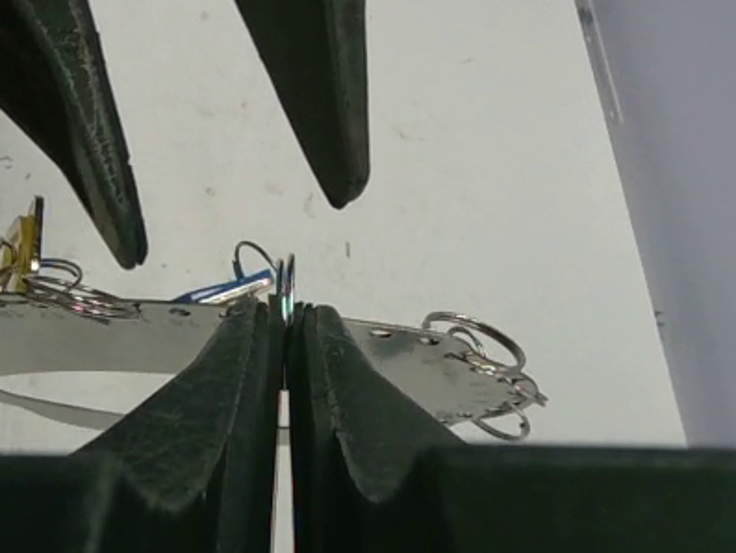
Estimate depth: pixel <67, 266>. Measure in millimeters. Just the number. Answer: 420
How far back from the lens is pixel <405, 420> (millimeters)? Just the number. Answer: 91
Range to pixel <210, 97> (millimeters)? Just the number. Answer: 534
